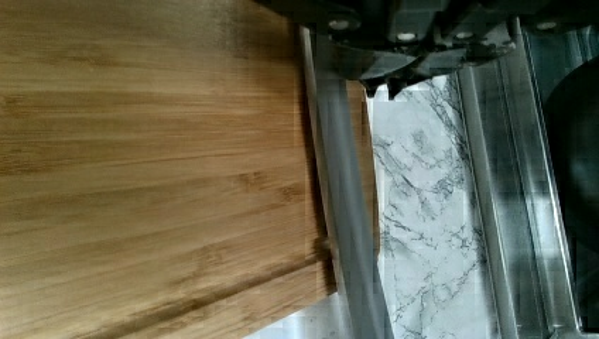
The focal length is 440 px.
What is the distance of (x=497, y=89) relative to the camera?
0.315 meters

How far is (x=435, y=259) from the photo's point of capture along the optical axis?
10.79 inches

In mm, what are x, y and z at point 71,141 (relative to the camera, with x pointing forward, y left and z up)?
(120, 64, 6)

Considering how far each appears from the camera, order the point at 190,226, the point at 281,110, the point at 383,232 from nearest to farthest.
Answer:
the point at 190,226 → the point at 281,110 → the point at 383,232

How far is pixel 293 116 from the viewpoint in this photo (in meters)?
0.181

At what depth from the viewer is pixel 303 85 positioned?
0.189m

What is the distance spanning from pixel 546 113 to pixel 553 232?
9.1 centimetres

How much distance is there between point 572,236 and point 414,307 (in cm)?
13.9

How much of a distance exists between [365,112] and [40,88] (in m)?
0.142

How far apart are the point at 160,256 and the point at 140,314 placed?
0.017m

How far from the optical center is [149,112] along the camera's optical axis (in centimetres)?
13.8

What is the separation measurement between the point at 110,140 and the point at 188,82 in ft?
0.113

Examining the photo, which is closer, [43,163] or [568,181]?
[43,163]

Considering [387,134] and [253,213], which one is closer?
[253,213]

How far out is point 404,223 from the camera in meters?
0.258

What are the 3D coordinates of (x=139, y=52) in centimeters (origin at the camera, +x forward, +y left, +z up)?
(13.9, 5.3, 3.6)

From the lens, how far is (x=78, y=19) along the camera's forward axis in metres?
0.128

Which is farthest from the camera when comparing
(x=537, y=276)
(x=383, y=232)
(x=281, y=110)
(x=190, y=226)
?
(x=537, y=276)

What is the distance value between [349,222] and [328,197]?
1.3 centimetres

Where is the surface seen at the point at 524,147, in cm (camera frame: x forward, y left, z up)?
(30.3, -15.2, 1.2)

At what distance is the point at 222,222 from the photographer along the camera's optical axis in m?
0.149

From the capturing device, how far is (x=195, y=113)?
149 mm

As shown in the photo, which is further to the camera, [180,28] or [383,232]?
[383,232]
